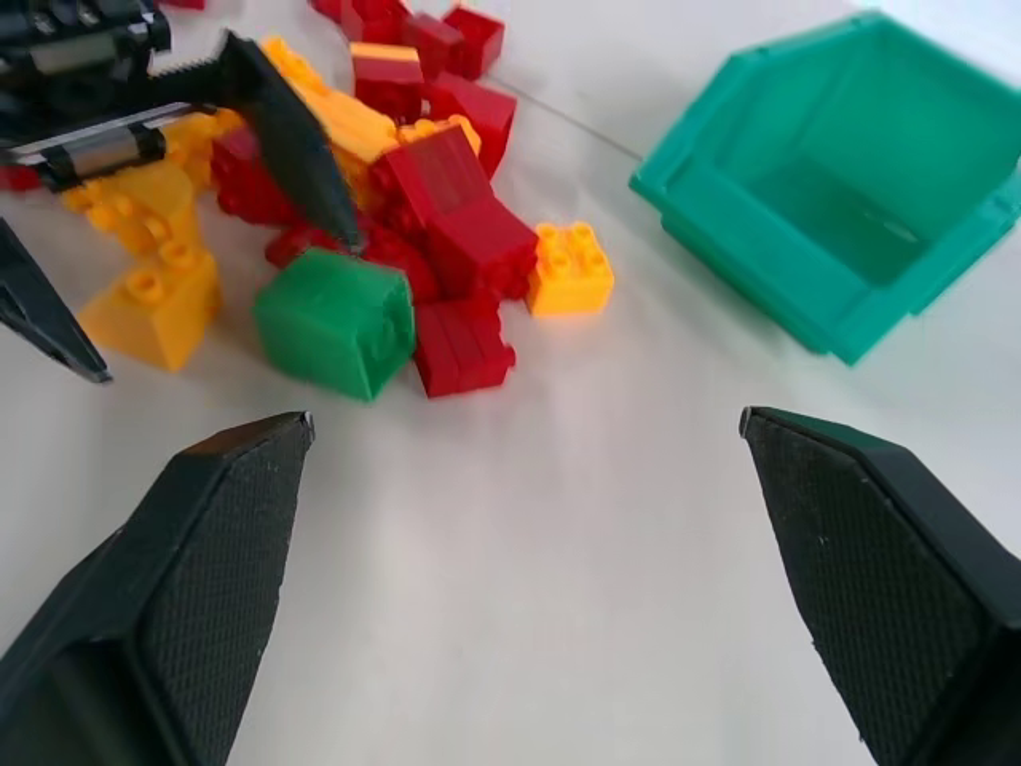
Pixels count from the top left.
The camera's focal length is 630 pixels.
In a right-to-left scan of the image, is the green block @ 335,318 met before or after the midpoint?
(1) after
(2) before

(1) after

If you counted objects on each side of the photo's vertical midline, which side's count, right or left, would leave out the teal plastic bin @ 881,208?
(1) right
(2) left

(2) left

